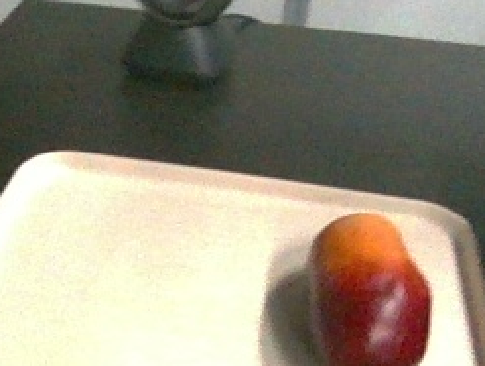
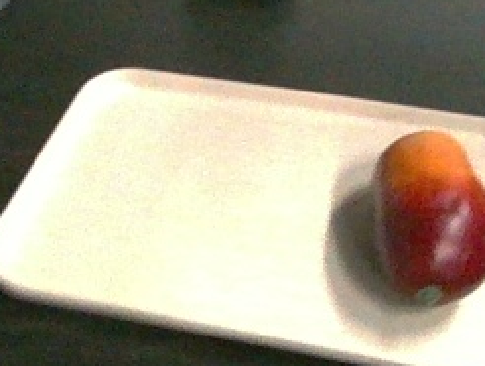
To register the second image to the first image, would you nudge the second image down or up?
down

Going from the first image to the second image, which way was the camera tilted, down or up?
down

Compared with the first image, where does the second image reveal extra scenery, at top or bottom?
bottom

